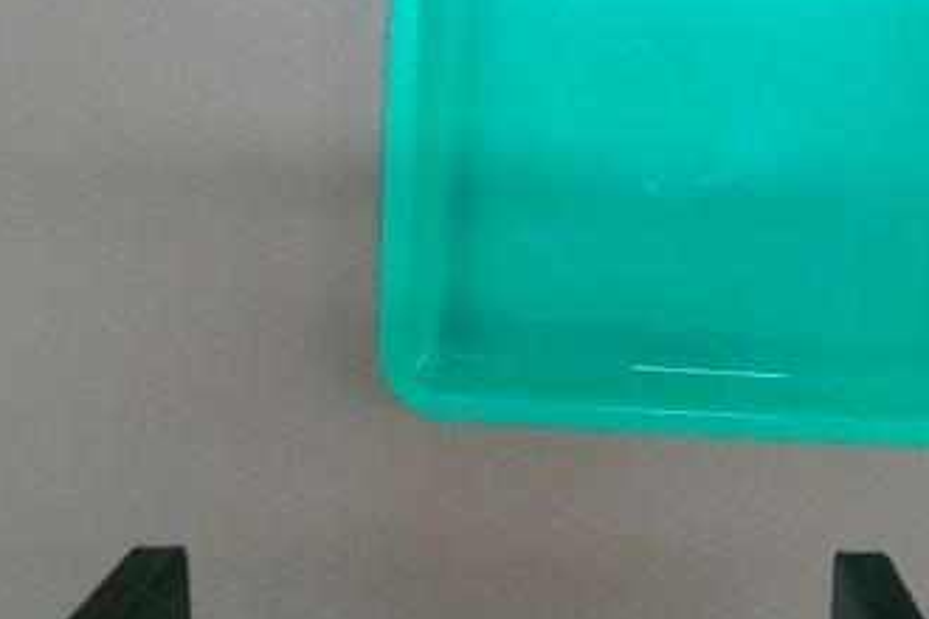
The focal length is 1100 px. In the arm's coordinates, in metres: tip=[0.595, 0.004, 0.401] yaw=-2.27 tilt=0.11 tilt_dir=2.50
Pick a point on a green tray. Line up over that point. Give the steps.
Green tray: pixel (722, 164)
Going straight down, the gripper lands at: (557, 125)
Gap right in the image: about 0.086 m
Gap up in the image: about -0.023 m
Image right, in the arm's axes = (cos(yaw), sin(yaw)) = (cos(-2.27), sin(-2.27)) = (-0.644, -0.765)
Image up, in the arm's axes = (-sin(yaw), cos(yaw)) = (0.765, -0.644)
Move = gap right * image right + gap up * image up = 0.086 * (-0.644, -0.765) + (-0.023) * (0.765, -0.644) = (-0.073, -0.051) m
Goal = tip + move = (0.595, 0.004) + (-0.073, -0.051) = (0.522, -0.047) m
Length of the move = sqrt((-0.073)^2 + (-0.051)^2) = 0.089 m
Lined up to begin with (within 0.02 m)? 0.089 >= 0.02, so no
